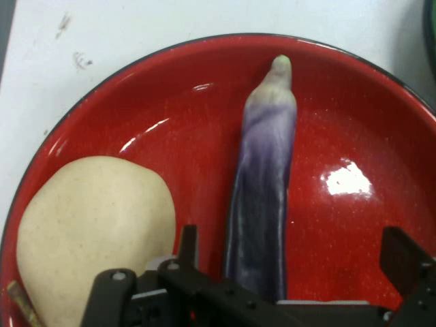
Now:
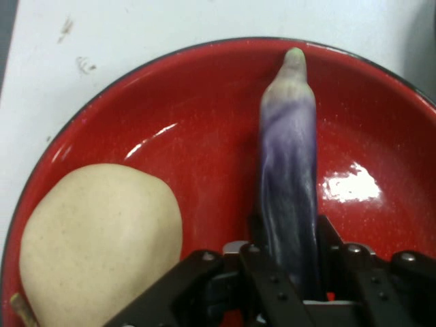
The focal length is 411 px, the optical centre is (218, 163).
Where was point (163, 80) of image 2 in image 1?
[157, 75]
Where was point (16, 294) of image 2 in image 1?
[13, 282]
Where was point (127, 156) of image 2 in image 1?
[122, 149]
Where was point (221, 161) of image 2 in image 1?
[214, 155]
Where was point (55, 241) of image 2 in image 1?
[51, 230]
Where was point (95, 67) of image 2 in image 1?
[91, 62]
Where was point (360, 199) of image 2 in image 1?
[349, 192]
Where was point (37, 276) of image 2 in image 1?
[33, 264]
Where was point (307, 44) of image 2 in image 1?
[298, 40]
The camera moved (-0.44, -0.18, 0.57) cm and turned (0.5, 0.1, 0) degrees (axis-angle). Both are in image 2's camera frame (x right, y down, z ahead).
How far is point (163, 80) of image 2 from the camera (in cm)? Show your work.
Same point in image 1: (157, 75)
Lens distortion: small
Without the rotation = (157, 75) rotated by (-0.5, -0.1, 0) degrees = (156, 79)
Shift in x = 156 - 163 = -7 px, too small to triangulate
Depth by eye ≈ 23.7 cm
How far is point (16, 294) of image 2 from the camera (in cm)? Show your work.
Same point in image 1: (13, 282)
Lens distortion: small
Without the rotation = (13, 282) rotated by (-0.5, -0.1, 0) degrees = (12, 286)
Shift in y = 286 - 294 = -8 px, too small to triangulate
Depth by eye ≈ 18.4 cm
